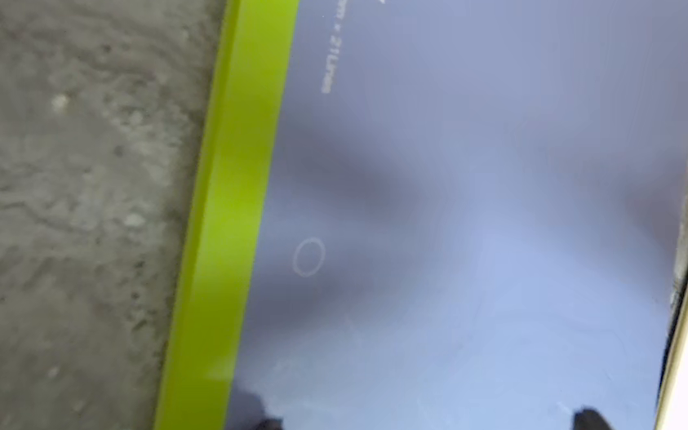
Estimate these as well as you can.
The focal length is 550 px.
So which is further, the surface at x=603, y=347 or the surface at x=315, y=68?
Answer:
surface at x=603, y=347
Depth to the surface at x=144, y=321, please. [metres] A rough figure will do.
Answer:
0.09
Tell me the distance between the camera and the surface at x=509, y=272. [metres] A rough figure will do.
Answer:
0.14
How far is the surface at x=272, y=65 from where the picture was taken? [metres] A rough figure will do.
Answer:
0.09
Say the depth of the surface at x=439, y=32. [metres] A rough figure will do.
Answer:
0.11
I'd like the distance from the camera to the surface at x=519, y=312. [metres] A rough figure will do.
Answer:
0.14
